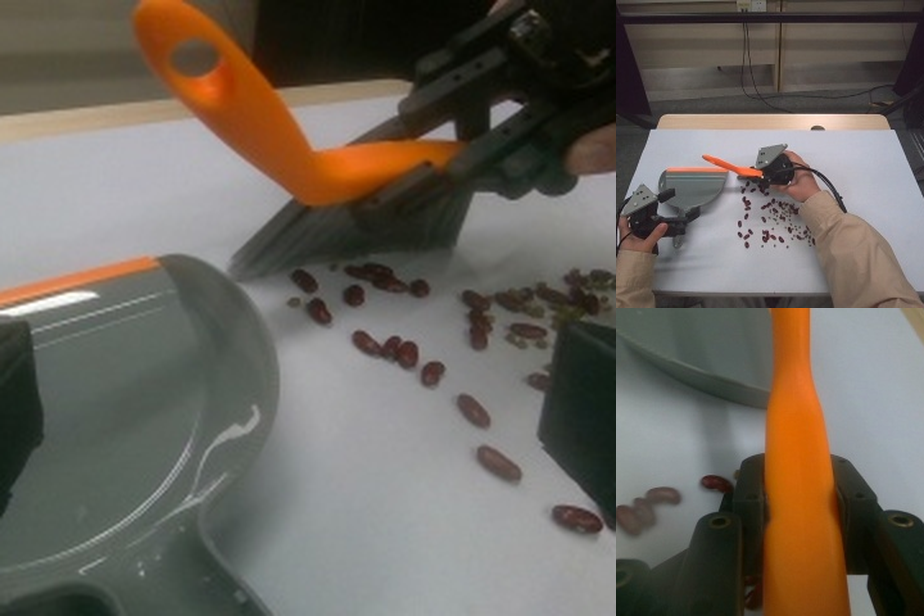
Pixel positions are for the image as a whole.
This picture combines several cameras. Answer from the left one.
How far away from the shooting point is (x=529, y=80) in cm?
24.5

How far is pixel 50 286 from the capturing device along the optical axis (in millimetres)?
234

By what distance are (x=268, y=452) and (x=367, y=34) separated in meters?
1.391

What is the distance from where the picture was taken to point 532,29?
240 millimetres

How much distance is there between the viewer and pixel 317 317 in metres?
0.261

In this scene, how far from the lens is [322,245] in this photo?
11.43 inches

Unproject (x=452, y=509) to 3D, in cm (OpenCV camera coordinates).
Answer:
(4.8, 6.8, 19.4)

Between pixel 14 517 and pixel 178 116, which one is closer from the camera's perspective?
pixel 14 517

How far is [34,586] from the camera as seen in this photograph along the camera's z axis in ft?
0.453

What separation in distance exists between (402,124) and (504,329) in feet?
0.365

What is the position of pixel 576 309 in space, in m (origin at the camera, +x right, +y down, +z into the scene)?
(0.140, 0.001, 0.316)

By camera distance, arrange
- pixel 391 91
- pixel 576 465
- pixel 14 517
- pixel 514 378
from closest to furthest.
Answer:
pixel 576 465 < pixel 14 517 < pixel 514 378 < pixel 391 91

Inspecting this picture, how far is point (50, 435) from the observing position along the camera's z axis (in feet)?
0.581

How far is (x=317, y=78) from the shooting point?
1.507 metres

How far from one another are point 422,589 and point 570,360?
10.9 centimetres

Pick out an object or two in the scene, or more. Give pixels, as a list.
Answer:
- dark bristles [358,232]

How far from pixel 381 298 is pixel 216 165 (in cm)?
16.2
